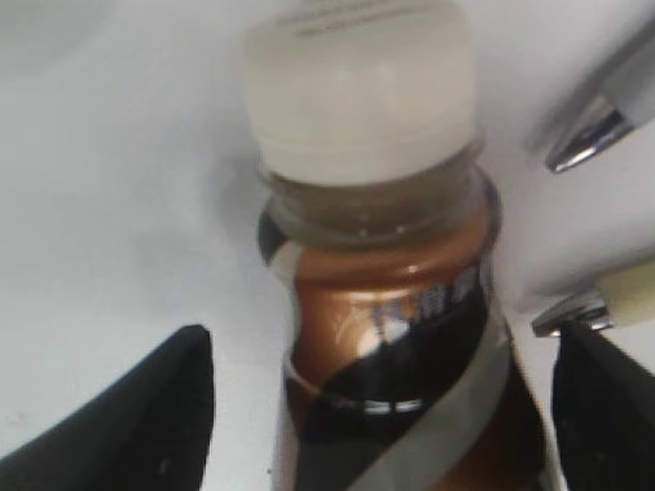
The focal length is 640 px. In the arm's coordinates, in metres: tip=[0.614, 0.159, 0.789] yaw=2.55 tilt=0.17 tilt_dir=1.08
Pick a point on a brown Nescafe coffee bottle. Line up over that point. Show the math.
Brown Nescafe coffee bottle: at (413, 437)
Going straight down, the gripper lands at: (385, 371)
Gap right in the image ~ 0.004 m
Gap up in the image ~ 0.011 m, after correcting for the viewing angle (in raw pixels, the point is below the landing spot)
Image right, in the arm's axes = (cos(yaw), sin(yaw)) = (cos(2.55), sin(2.55)) = (-0.830, 0.558)
Image up, in the arm's axes = (-sin(yaw), cos(yaw)) = (-0.558, -0.830)
Move = gap right * image right + gap up * image up = 0.004 * (-0.830, 0.558) + 0.011 * (-0.558, -0.830) = (-0.009, -0.007) m
Target = tip + move = (0.614, 0.159) + (-0.009, -0.007) = (0.605, 0.152) m
Distance to move = sqrt((-0.009)**2 + (-0.007)**2) = 0.011 m
Lined up before the move (within 0.02 m)? 0.011 < 0.02, so yes
